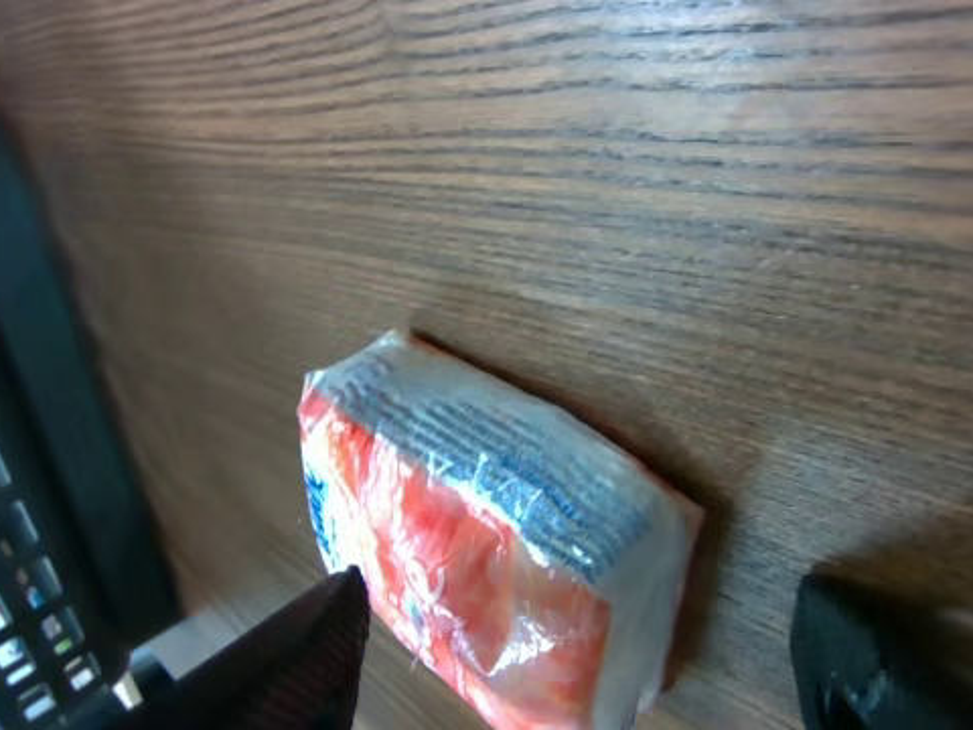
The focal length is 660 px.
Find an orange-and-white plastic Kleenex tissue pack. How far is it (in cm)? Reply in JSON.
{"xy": [513, 534], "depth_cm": 9.3}
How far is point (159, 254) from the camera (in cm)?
21.1
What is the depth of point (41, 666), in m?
0.34
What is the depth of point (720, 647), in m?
0.11
